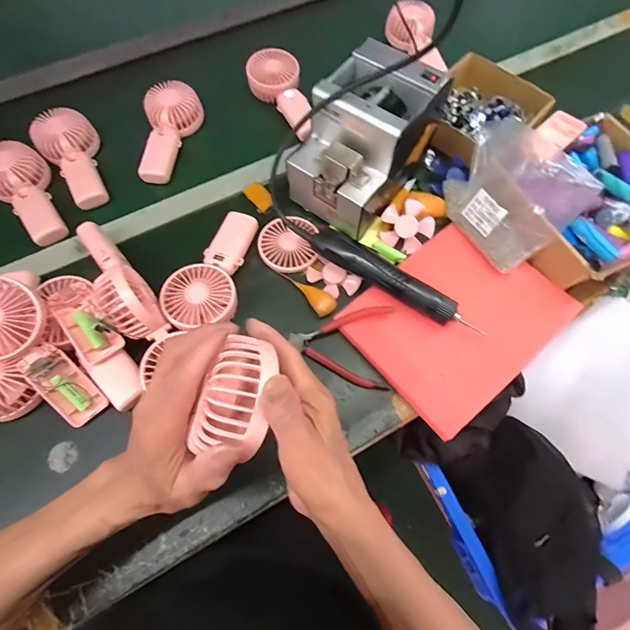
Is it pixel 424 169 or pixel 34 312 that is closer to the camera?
pixel 34 312

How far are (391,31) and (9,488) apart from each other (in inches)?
35.46

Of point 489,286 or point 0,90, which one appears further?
point 0,90

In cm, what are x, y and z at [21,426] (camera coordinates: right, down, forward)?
(-33.4, 12.7, 40.9)

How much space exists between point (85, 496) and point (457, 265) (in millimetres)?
466

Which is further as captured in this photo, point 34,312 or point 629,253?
point 629,253

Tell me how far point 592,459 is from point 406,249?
46.3cm

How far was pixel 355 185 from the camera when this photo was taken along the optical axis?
1.485 ft

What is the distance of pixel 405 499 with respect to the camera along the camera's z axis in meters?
0.919

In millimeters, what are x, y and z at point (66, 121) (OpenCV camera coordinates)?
(-383, -298, 554)

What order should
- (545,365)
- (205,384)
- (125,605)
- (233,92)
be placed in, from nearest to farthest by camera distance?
(205,384) < (125,605) < (545,365) < (233,92)

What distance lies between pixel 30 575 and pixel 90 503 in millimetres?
65

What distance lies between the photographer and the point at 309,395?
258 mm

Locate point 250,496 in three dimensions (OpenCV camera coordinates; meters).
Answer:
(-0.070, 0.198, 0.392)

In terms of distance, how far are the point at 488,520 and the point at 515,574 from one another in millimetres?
82

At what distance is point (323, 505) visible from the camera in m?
0.237

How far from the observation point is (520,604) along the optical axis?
0.479 metres

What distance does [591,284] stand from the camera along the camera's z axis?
48.3cm

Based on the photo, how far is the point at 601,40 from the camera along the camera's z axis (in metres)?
0.657

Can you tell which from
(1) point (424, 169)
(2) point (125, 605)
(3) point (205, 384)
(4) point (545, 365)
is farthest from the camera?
(4) point (545, 365)

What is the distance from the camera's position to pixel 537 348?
434mm

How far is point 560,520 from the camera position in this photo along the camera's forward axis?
1.657 feet

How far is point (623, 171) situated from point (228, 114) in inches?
29.72
